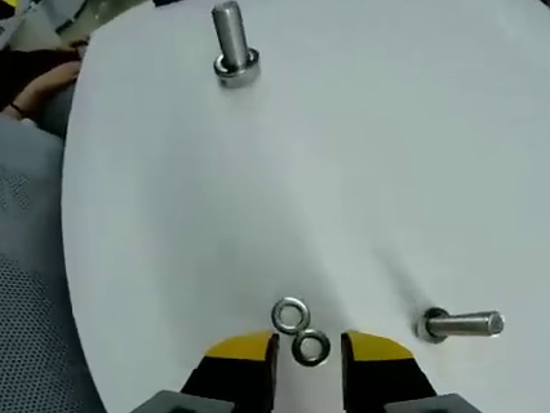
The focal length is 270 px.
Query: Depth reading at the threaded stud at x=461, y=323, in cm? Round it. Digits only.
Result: 8
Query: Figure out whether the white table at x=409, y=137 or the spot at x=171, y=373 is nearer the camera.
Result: spot at x=171, y=373
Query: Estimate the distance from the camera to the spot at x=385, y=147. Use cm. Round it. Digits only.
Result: 16
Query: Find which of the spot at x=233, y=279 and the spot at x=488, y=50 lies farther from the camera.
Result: spot at x=488, y=50
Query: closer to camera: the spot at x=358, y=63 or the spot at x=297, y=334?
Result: spot at x=297, y=334
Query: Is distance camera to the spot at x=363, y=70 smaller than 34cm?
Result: yes
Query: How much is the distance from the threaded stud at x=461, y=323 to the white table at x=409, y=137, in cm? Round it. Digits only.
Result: 13
